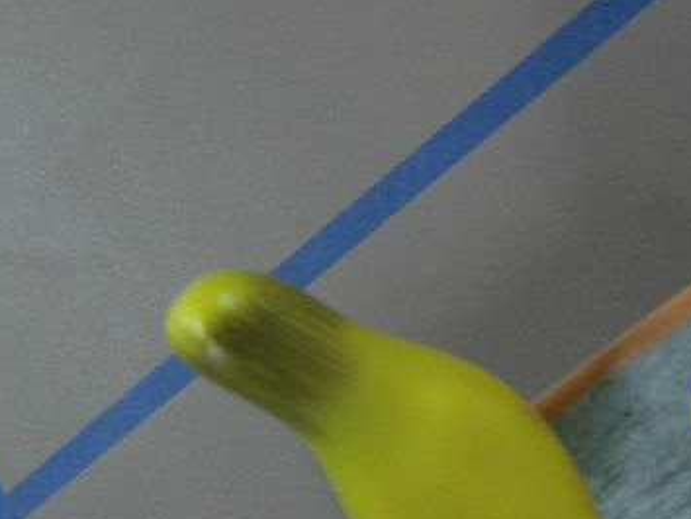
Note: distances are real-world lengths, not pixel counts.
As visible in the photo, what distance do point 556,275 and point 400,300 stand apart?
43 mm

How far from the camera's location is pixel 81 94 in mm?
290

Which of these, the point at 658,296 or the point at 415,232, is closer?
the point at 658,296

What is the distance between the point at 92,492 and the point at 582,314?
0.524 feet

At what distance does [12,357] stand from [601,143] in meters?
0.197

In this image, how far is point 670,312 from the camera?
0.157 meters

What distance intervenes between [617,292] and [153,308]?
5.39 inches

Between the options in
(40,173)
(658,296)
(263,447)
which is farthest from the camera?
(40,173)

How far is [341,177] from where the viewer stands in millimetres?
251

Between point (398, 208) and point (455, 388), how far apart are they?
96 mm

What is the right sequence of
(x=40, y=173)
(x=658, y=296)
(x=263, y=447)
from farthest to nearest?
(x=40, y=173) > (x=263, y=447) > (x=658, y=296)

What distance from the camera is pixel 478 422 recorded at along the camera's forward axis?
152 millimetres

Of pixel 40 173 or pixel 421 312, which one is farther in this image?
pixel 40 173

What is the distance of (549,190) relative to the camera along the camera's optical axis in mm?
226

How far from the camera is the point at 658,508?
168 millimetres

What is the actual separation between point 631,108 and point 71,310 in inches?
7.07

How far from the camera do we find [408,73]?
0.242 metres

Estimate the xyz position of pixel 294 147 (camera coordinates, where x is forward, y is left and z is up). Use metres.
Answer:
(0.257, 0.014, 0.032)

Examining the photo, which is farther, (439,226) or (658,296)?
(439,226)

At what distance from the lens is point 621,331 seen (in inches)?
8.62

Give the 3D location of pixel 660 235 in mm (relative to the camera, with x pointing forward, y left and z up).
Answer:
(215, -76, 6)

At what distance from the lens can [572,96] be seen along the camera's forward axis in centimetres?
22.3

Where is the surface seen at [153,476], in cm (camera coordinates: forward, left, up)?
(27.9, 5.6, -6.4)
